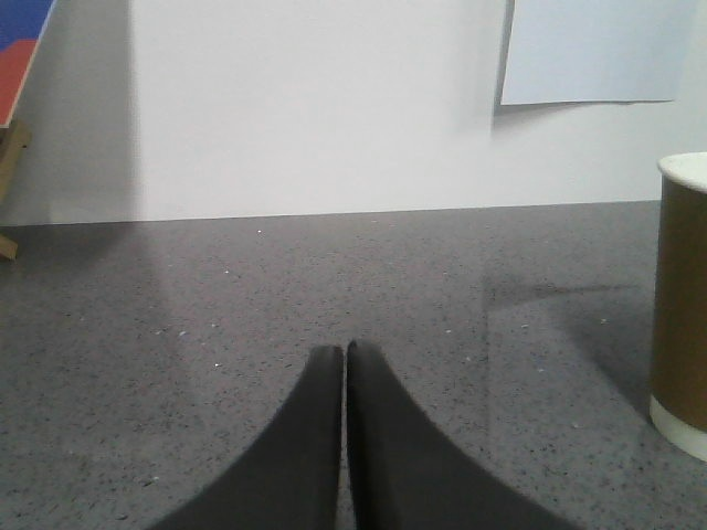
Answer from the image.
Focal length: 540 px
pixel (446, 392) camera distance - 0.31 metres
Euclidean distance pixel (579, 112) to pixel (75, 125) - 0.54 metres
pixel (579, 112) depth value - 0.59 metres
pixel (518, 199) depth estimate - 0.63 metres
depth to pixel (656, 409) - 0.28 metres
sensor-to-pixel (261, 57) distance - 0.58 metres
pixel (544, 284) vs pixel (75, 125) nearer camera - pixel (544, 284)
